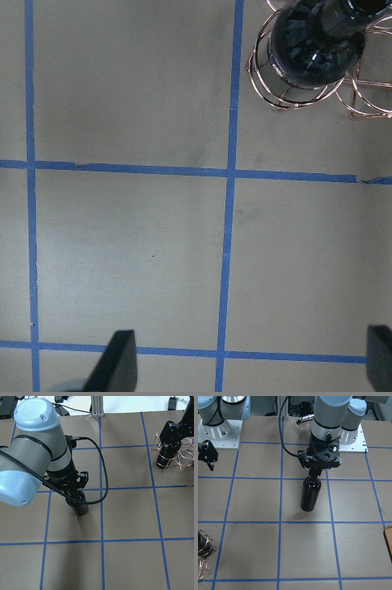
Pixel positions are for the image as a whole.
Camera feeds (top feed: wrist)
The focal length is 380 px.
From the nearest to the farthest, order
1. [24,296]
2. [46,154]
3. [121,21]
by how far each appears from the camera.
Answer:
[121,21] → [46,154] → [24,296]

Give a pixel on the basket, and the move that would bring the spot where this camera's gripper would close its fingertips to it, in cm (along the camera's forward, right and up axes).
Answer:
[383,77], offset (27.0, 19.8, 19.8)

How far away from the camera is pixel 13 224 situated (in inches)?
19.35

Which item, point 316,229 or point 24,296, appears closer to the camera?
point 316,229

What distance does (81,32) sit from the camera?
448mm

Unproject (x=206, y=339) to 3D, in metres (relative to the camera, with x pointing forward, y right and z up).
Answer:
(0.498, 0.014, -0.189)

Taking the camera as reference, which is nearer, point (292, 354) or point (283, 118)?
point (283, 118)

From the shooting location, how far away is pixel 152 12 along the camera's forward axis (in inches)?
17.26

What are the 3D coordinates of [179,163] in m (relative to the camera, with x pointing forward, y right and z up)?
(0.464, -0.020, 0.040)

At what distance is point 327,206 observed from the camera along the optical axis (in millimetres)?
459

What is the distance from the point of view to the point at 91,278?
0.50 metres

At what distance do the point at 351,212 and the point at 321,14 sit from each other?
0.28m

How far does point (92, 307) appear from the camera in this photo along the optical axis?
502 mm

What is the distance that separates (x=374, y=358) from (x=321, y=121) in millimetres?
354

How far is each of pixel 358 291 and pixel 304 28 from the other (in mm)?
346

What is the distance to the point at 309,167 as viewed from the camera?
1.485 feet

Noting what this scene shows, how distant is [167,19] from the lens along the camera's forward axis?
1.438 ft

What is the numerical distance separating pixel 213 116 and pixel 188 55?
0.246 ft
